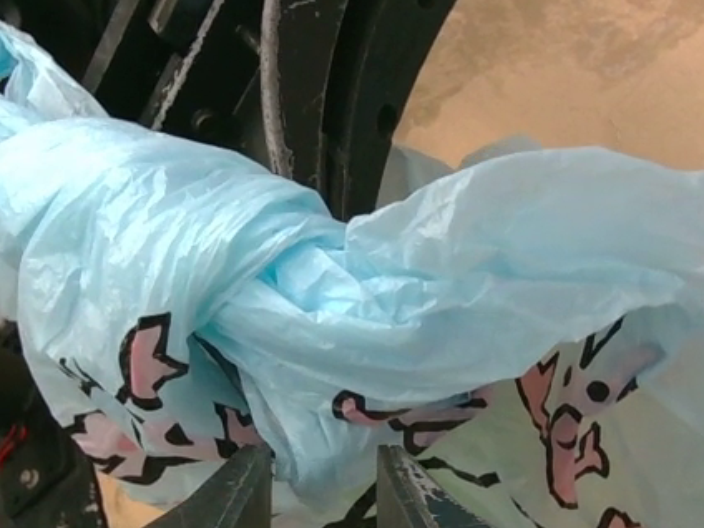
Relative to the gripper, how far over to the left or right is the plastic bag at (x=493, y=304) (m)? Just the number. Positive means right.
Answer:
0.031
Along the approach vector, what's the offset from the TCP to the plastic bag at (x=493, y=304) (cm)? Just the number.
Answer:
0.8
